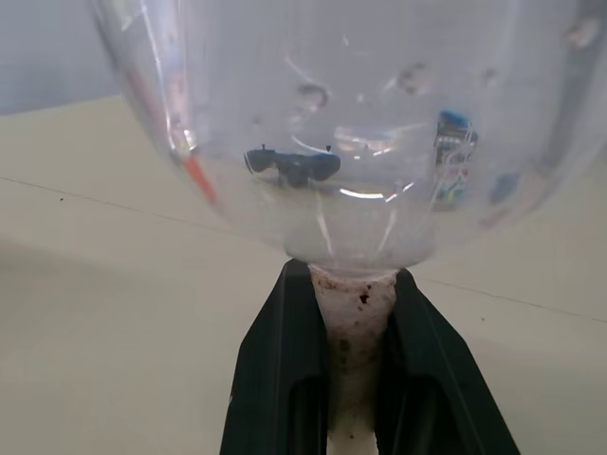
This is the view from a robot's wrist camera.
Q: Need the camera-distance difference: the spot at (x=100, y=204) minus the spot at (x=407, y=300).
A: Approx. 19.7 cm
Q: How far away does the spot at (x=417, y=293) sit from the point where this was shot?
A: Approx. 7.1 cm
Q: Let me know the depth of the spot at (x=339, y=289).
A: Approx. 6.6 cm
